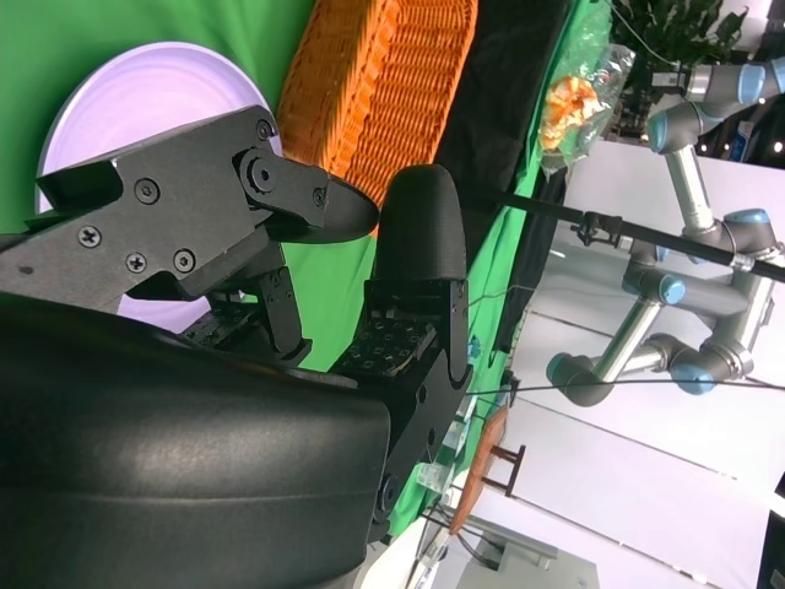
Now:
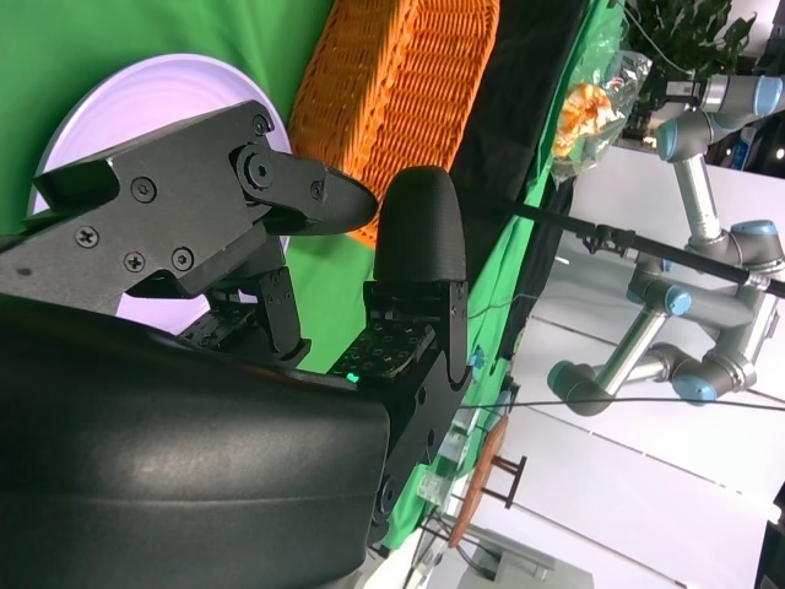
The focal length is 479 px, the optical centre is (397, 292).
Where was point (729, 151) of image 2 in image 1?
[727, 146]
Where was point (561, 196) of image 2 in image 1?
[553, 188]
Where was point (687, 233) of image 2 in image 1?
[681, 224]
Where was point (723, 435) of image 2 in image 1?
[723, 423]
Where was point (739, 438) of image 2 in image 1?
[739, 427]
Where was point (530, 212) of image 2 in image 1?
[520, 203]
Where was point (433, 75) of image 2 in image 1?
[416, 66]
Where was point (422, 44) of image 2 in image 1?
[405, 37]
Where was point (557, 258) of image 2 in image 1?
[552, 251]
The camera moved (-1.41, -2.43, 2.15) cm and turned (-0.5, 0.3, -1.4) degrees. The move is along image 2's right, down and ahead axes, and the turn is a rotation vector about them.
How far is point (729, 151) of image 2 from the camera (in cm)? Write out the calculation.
Match in image 1: (727, 146)
Lens distortion: small
With the camera's turn undone = (727, 146) rotated by (0.5, -0.3, 1.4) degrees = (728, 150)
Disparity in x = 728 - 729 = -1 px, too small to triangulate
Depth: about 477.9 cm
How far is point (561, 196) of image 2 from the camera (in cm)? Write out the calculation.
Match in image 1: (553, 188)
Lens distortion: small
With the camera's turn undone = (553, 188) rotated by (0.5, -0.3, 1.4) degrees = (553, 188)
Disparity in x = 553 - 561 = -8 px, too small to triangulate
Depth: about 123.1 cm
